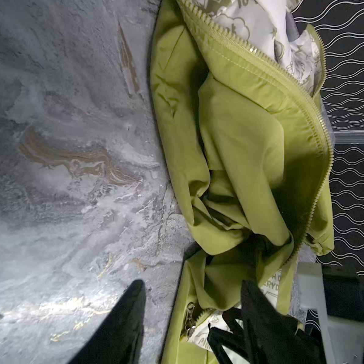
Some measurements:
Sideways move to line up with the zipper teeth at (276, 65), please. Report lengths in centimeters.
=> From here, 6.8 cm right.
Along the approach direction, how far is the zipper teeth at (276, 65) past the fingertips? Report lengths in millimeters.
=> Still 120 mm.
